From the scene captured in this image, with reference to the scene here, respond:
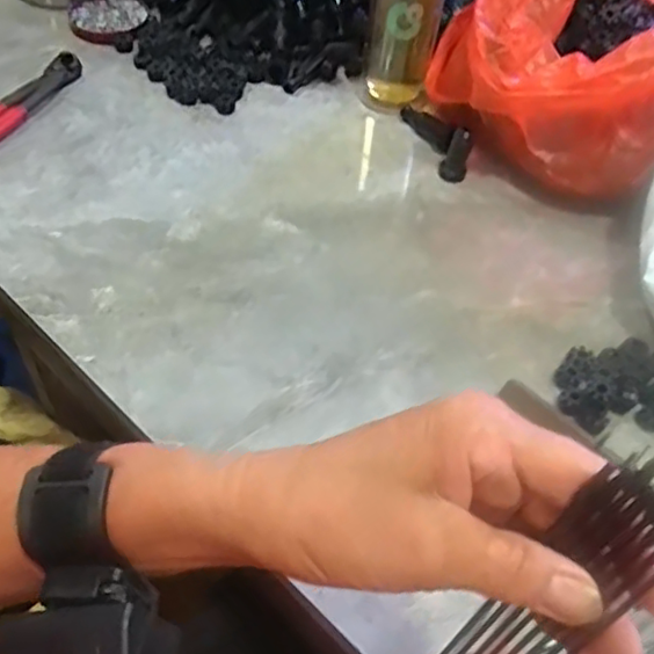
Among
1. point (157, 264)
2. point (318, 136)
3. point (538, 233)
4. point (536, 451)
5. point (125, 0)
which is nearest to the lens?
point (536, 451)

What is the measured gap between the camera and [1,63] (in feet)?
2.36

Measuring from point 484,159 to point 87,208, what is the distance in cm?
36.1

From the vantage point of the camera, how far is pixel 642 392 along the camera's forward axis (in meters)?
0.49

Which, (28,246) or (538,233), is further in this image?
(538,233)

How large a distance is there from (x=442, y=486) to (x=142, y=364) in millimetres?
318

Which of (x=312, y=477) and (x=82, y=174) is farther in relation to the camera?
(x=82, y=174)

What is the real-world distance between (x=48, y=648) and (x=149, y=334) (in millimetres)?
310

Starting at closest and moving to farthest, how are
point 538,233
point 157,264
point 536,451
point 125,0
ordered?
point 536,451 < point 157,264 < point 538,233 < point 125,0

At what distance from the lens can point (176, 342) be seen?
509mm

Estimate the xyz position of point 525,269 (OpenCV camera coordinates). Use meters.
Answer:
(0.161, -0.045, 0.588)

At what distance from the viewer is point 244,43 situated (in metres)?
0.76

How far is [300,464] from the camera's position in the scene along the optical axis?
0.772 ft

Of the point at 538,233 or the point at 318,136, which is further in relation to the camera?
the point at 318,136

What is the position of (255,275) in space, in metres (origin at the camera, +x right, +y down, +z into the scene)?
(-0.056, -0.039, 0.562)

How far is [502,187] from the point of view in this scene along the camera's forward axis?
2.179 feet

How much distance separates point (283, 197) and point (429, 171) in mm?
137

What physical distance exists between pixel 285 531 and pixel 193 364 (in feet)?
0.94

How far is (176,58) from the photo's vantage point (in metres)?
0.74

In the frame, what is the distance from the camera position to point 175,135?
67.1cm

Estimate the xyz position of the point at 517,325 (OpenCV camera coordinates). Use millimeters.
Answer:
(145, 0, 544)

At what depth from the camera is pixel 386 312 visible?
54.1 centimetres

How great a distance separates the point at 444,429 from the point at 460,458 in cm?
1.0
